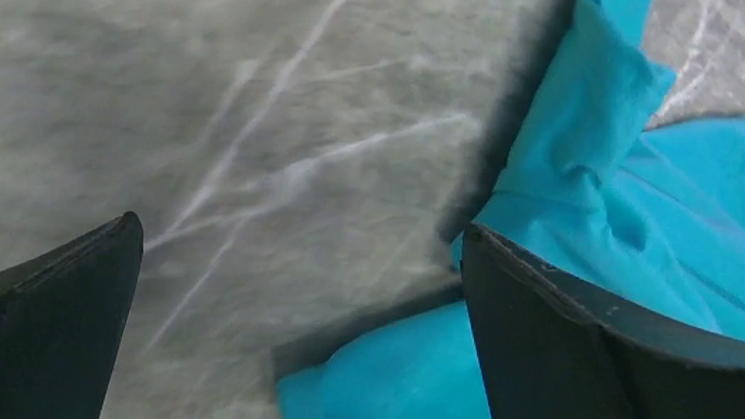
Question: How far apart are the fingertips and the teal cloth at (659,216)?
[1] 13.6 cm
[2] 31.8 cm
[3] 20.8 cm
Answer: 3

